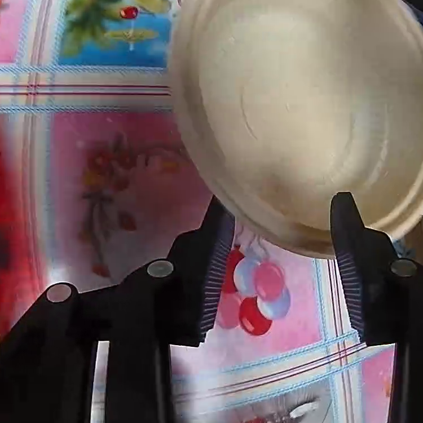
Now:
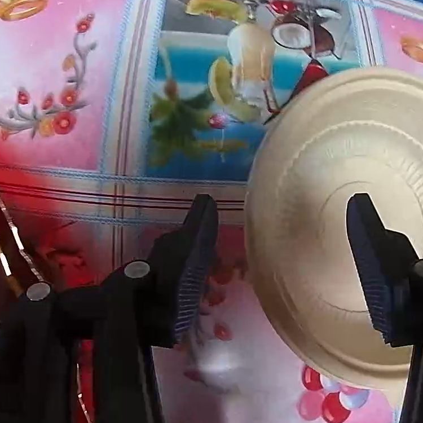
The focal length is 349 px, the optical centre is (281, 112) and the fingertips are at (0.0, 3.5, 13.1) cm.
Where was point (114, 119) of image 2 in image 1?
[33, 16]
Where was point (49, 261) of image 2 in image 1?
out of view
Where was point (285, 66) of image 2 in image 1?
out of view
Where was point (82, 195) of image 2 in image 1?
out of view
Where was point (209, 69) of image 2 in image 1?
out of view
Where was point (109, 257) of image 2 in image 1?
[20, 145]
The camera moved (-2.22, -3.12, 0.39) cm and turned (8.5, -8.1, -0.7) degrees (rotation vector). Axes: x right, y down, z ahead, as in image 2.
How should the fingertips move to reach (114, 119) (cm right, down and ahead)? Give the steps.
In image 1: (33, 16)
Lens distortion: too large to triangulate
Estimated depth ≈ 15.6 cm
Right of the camera ≈ -8.1 cm
Down from the camera ≈ 0.4 cm
From the fingertips = (right, down, depth) − fingertips = (-8.1, 0.4, 15.6) − (0.0, 3.5, 13.1) = (-8.1, -3.1, 2.5) cm
Is that point where the fingertips would close? no
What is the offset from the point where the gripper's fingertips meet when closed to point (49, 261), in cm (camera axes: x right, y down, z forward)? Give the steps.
In image 1: out of view, so can't triangulate
Estimated depth ≈ 11.9 cm
Right of the camera ≈ -10.3 cm
Down from the camera ≈ 6.6 cm
From the fingertips = (right, down, depth) − fingertips = (-10.3, 6.6, 11.9) − (0.0, 3.5, 13.1) = (-10.3, 3.1, -1.2) cm
Is that point where the fingertips would close? no
